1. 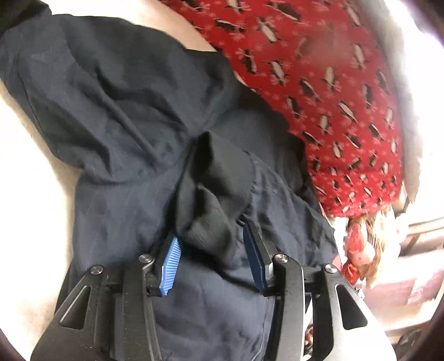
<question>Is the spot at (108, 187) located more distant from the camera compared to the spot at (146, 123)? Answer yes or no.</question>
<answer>No.</answer>
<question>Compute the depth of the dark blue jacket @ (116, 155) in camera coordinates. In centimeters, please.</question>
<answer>The dark blue jacket @ (116, 155) sits about 9.4 cm away.</answer>
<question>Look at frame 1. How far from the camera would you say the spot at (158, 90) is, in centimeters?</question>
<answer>Estimated at 11.4 cm.</answer>
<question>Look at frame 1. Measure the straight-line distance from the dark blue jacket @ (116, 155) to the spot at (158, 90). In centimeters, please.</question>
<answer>Close to 6.1 cm.</answer>
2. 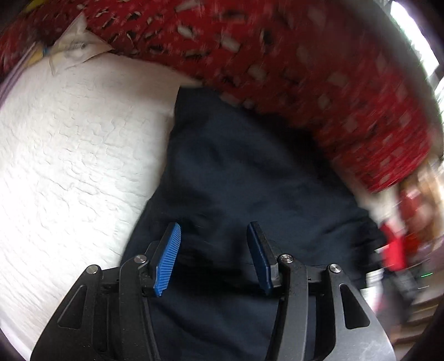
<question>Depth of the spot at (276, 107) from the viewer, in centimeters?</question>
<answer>The depth is 27.1 cm.</answer>
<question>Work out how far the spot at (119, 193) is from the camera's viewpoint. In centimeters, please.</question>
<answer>It's roughly 15.7 cm from the lens.</answer>
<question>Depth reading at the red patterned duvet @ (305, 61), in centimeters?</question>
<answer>The depth is 18.2 cm.</answer>
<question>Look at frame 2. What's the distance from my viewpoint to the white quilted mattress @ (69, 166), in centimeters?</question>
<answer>Depth: 14.3 cm.</answer>
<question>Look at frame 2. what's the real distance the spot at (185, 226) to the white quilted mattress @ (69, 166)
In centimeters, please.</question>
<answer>approx 15.4 cm</answer>
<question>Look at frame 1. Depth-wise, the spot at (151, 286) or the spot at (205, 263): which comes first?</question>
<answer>The spot at (151, 286).</answer>
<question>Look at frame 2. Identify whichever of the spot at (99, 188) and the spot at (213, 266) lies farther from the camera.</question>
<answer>The spot at (99, 188) is more distant.</answer>
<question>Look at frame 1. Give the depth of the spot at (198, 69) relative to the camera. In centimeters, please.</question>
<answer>It's 14.2 cm away.</answer>
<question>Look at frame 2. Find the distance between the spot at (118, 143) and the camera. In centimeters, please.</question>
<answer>I'd estimate 17.6 cm.</answer>
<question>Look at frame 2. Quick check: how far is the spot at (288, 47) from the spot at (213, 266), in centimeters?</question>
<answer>Best guess: 29.2 cm.</answer>
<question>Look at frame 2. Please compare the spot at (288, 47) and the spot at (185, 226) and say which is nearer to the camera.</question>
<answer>Going with the spot at (185, 226).</answer>
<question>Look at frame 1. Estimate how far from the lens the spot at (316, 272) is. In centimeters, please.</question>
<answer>Depth: 7.3 cm.</answer>
